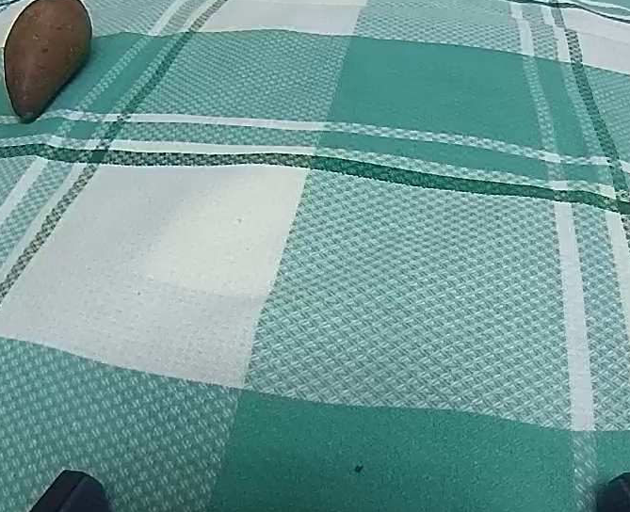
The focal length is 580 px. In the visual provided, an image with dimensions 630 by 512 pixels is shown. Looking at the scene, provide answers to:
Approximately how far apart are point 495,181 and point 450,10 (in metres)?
0.138

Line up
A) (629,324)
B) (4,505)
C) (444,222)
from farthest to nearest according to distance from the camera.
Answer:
1. (444,222)
2. (629,324)
3. (4,505)

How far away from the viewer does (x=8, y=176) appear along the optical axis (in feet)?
0.615

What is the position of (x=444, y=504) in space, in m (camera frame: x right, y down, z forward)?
(0.025, 0.048, 0.103)

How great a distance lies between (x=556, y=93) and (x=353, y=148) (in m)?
0.090

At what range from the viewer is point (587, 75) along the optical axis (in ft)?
0.721

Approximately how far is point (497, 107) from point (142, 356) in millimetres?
149

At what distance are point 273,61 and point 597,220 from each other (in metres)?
0.142

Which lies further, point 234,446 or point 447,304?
point 447,304

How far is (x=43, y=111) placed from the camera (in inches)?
8.50

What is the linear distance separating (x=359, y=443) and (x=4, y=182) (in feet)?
0.507

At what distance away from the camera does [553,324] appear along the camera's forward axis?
0.133 meters

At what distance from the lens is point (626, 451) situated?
107mm

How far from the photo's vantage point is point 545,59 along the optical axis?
22.9cm

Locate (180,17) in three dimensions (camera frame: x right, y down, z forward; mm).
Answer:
(-69, -121, 271)

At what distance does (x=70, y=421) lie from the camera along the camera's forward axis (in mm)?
120

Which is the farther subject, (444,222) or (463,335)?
(444,222)

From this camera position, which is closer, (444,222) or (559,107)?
(444,222)

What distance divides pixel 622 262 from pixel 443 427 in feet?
0.246

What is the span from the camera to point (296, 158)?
0.180 m

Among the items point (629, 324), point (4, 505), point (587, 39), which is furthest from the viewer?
point (587, 39)

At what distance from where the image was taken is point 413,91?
20.9cm

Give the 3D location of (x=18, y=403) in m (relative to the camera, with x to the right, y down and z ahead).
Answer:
(-0.071, 0.033, 0.123)
